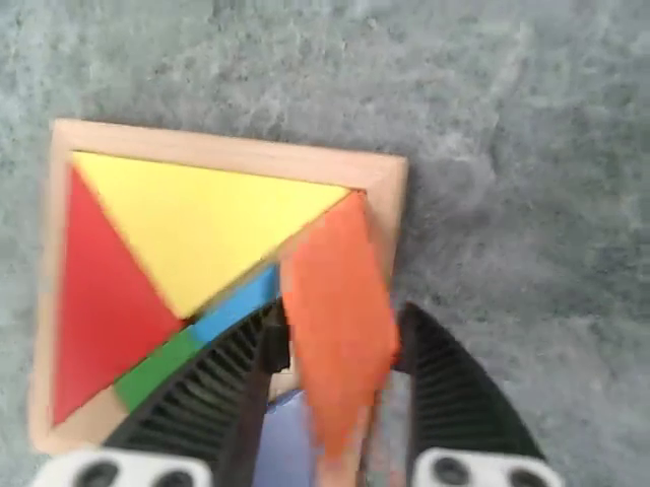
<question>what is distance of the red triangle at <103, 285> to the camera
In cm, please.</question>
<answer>16</answer>
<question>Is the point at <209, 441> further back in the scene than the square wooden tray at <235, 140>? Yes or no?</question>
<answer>no</answer>
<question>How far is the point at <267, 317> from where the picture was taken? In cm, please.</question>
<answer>12</answer>
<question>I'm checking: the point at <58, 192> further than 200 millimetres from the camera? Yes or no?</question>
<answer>no</answer>
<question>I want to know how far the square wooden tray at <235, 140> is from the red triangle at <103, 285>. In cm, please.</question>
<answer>7</answer>
